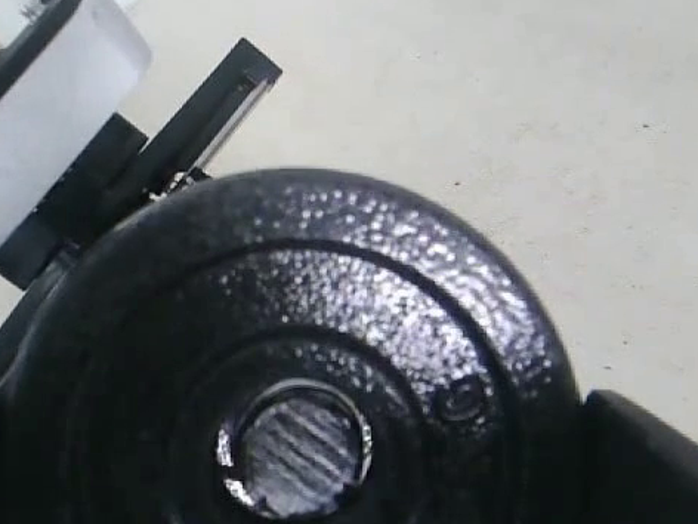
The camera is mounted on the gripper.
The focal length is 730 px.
the plate @ (290,409) z-depth = 0.100 meters
real distance the plate @ (290,409) to the point at (19,89) = 0.113 meters
viewer distance to the point at (19,89) = 0.166 meters
the point at (330,6) depth = 0.621 meters
